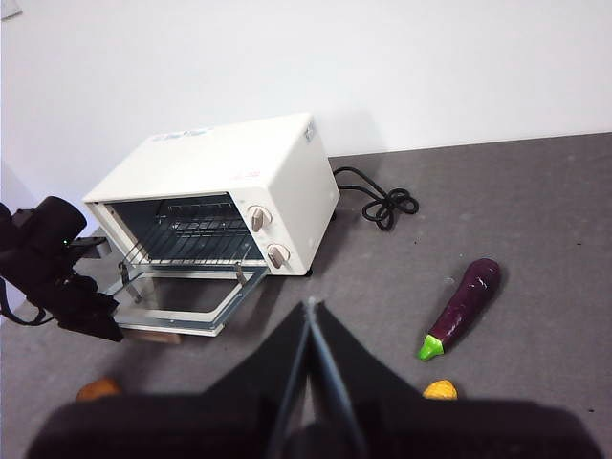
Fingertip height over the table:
38.2 cm
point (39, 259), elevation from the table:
24.0 cm
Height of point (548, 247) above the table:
0.0 cm
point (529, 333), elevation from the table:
0.0 cm
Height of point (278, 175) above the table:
19.3 cm
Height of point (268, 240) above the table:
10.7 cm
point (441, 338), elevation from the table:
2.5 cm
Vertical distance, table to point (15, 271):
24.2 cm
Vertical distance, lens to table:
48.1 cm
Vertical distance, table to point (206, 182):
20.4 cm
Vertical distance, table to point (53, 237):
24.8 cm
